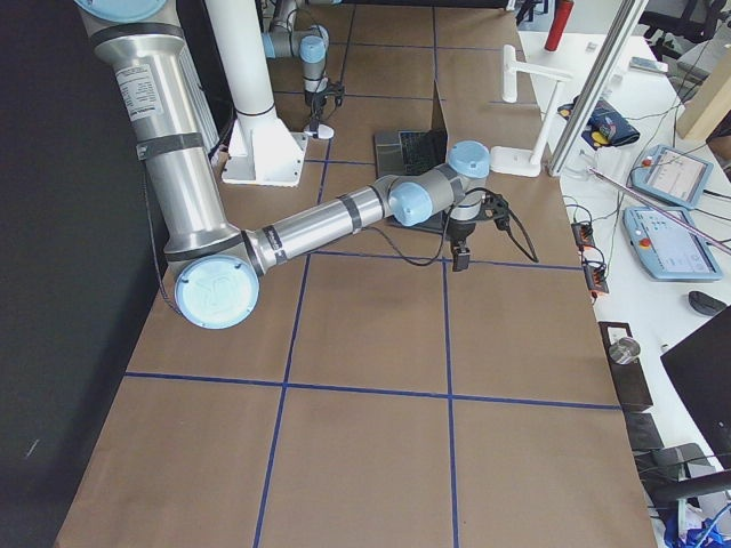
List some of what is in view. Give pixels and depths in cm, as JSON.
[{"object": "black monitor", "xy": [698, 368], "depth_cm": 90.4}, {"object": "navy space print pouch", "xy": [603, 128], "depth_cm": 172.8}, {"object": "thin metal rod", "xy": [637, 194], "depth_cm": 151.5}, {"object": "red cylinder bottle", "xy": [561, 17], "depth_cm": 200.6}, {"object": "white desk lamp", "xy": [505, 161], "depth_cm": 145.0}, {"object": "orange black connector strip", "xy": [596, 275], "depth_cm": 128.4}]
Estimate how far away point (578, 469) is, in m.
0.915
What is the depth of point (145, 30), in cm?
52.6
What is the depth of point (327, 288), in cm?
118.5
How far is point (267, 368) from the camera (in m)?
1.049
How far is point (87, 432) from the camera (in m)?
1.055
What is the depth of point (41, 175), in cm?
82.2
